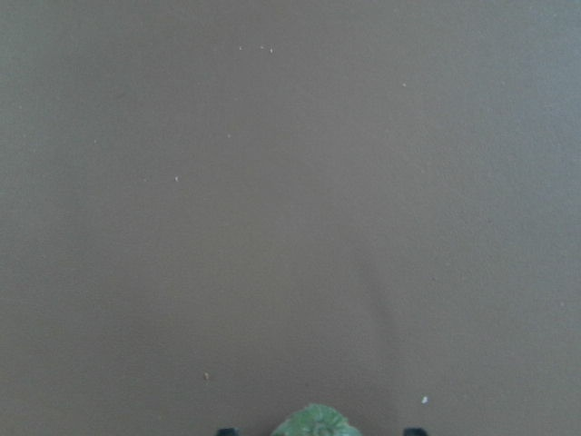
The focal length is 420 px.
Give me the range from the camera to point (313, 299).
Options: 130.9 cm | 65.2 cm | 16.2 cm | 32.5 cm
16.2 cm
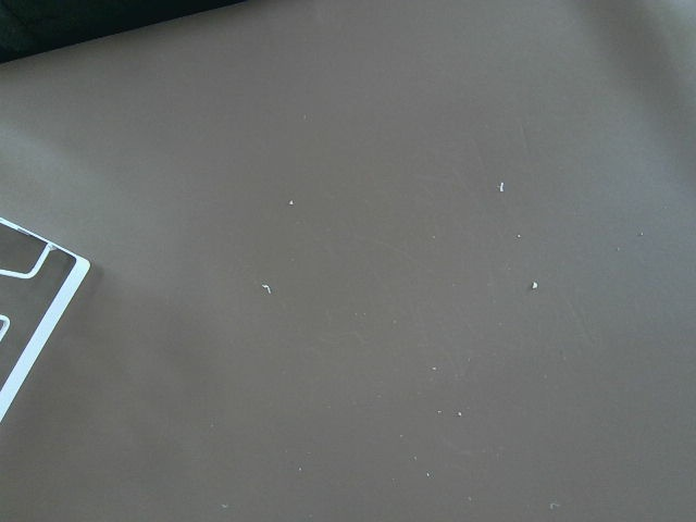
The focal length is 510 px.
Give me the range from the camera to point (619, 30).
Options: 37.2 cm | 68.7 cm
37.2 cm
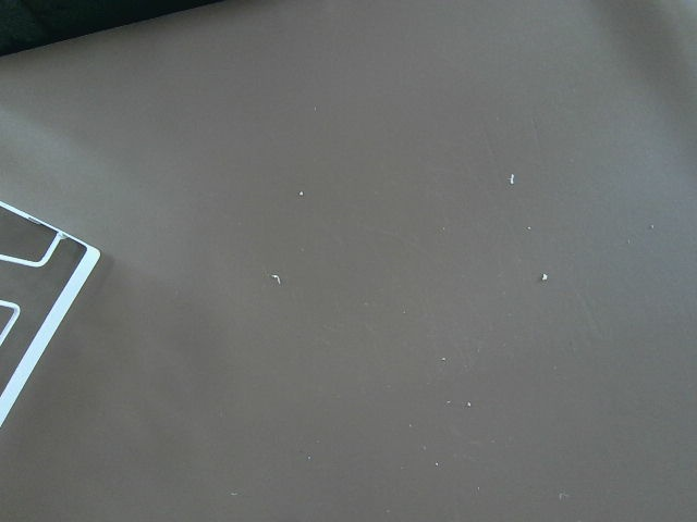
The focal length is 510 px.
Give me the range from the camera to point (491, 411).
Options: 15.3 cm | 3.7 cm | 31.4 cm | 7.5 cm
31.4 cm
